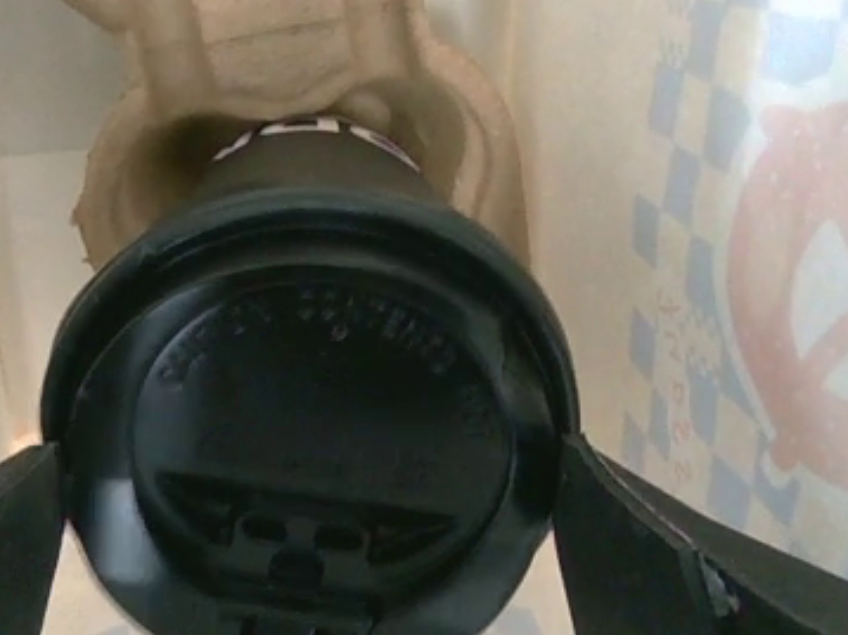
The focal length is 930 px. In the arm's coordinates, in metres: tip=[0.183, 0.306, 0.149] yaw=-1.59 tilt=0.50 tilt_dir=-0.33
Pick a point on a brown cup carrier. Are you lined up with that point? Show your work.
Brown cup carrier: pixel (259, 5)
Going straight down, the gripper lands at: (307, 461)
Gap right in the image ≈ 0.003 m
Gap up in the image ≈ 0.063 m
Image right, in the arm's axes = (cos(yaw), sin(yaw)) = (cos(-1.59), sin(-1.59)) = (-0.019, -1.000)
Image up, in the arm's axes = (-sin(yaw), cos(yaw)) = (1.000, -0.019)
Move = gap right × image right + gap up × image up = 0.003 × (-0.019, -1.000) + 0.063 × (1.000, -0.019) = (0.063, -0.004) m
Target = tip + move = (0.183, 0.306) + (0.063, -0.004) = (0.246, 0.302) m
Length of the move = √(0.063² + (-0.004)²) = 0.063 m
Lined up (within 0.02 m)? 0.063 ≥ 0.02, so no
